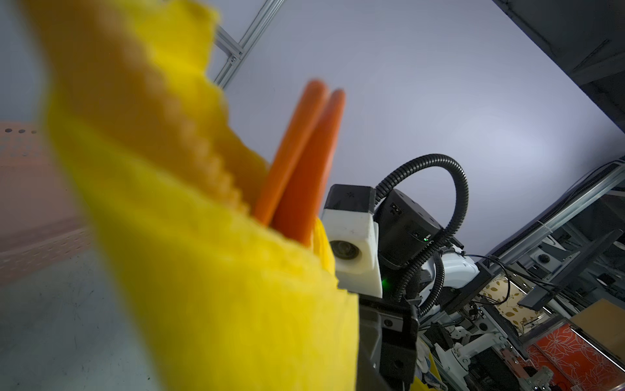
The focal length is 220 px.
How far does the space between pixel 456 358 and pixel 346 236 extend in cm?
147.4

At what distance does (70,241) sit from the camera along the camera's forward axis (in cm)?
31.6

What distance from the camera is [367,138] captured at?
0.713 metres

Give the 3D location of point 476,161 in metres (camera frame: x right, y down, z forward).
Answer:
(0.507, -0.087, 0.655)

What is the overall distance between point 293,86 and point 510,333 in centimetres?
92.5

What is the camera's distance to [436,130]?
0.666 metres

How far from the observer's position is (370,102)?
0.693m

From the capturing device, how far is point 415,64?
64.8 cm

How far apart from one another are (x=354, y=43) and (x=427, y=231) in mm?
663

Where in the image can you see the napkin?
(202,271)

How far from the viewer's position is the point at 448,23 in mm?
613

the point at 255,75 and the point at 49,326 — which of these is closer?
the point at 49,326

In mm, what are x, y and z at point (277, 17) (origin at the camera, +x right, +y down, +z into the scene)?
(-94, -526, 707)

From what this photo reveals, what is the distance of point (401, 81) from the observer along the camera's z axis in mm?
663

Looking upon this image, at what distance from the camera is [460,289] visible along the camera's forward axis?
0.401 meters

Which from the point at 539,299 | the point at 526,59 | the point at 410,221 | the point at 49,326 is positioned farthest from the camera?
the point at 526,59

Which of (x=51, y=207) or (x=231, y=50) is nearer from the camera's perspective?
(x=51, y=207)

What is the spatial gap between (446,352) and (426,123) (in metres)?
1.139
